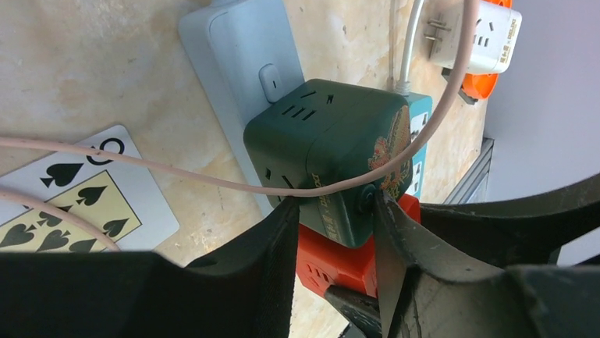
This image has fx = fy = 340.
To line up with the light blue power strip @ (419, 101), the gripper should sidestep right.
The side of the image the light blue power strip @ (419, 101) must move toward to reach the playing card @ (104, 189) is the left.
Looking at the image, the playing card @ (104, 189) is positioned relative to the light blue power strip @ (419, 101) in this vertical direction: down.
the depth move for the light blue power strip @ (419, 101) to reach the playing card @ (104, 189), relative to the camera, is closer
